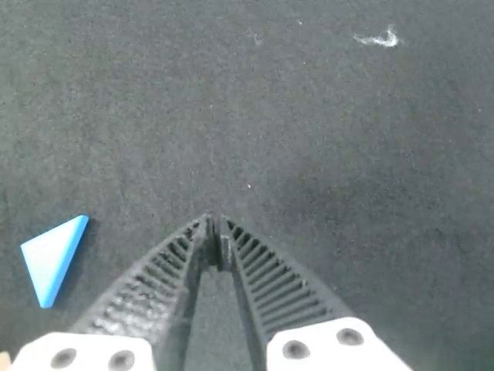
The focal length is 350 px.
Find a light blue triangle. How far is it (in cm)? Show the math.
Position in the image: (53, 257)
Endpoints: (22, 244), (70, 264)
Apparent span = sqrt((70 - 22)^2 + (264 - 244)^2) = 52 px
True span ≈ 2.6 cm
Depth = focal length * true span / apparent span = 350 * 2.6 / 52 = 17.5 cm
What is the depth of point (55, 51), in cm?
20.6
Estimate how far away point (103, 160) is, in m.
0.191
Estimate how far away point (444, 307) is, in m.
0.165
